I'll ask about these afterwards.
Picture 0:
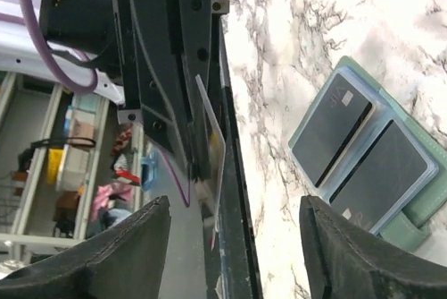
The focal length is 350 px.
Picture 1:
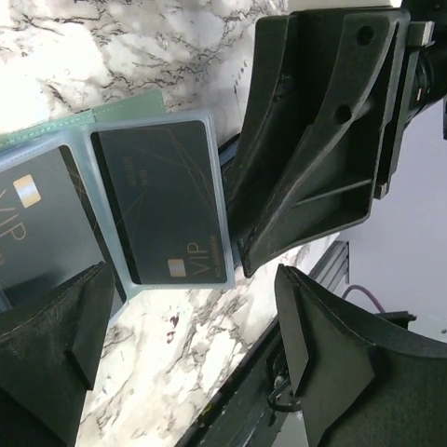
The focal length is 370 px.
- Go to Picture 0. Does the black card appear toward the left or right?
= right
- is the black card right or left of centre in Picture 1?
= left
